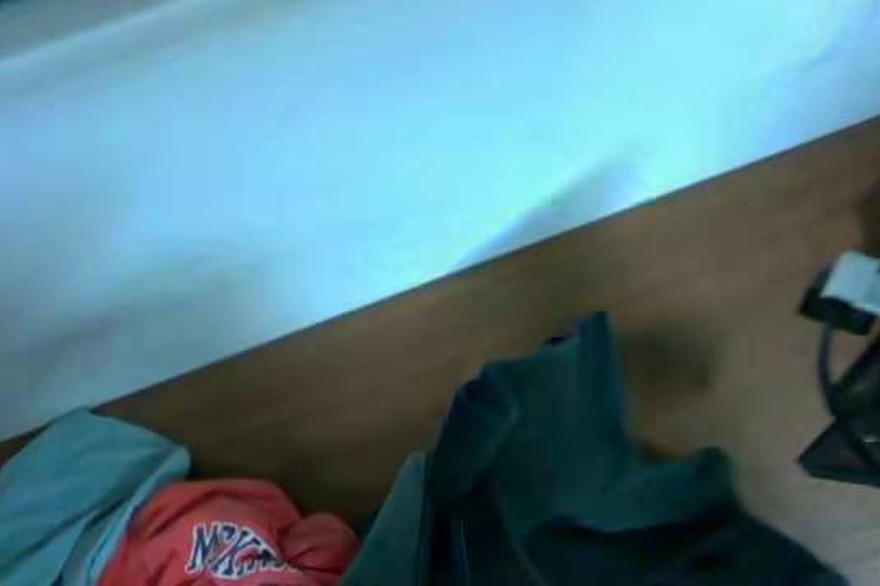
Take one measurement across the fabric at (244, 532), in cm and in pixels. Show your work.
Actual span ≈ 21.1 cm
Endpoints: (126, 532), (352, 532)
Span in the image = 352 - 126 = 226 px
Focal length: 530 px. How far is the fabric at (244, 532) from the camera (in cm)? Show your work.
Depth = focal length * actual span / span in the image = 530 * 21.1 / 226 = 49.5 cm
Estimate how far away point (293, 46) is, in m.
0.348
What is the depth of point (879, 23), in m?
0.515
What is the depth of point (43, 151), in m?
0.350
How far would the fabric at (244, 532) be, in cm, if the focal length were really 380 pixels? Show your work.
Depth = focal length * actual span / span in the image = 380 * 21.1 / 226 = 35.5 cm
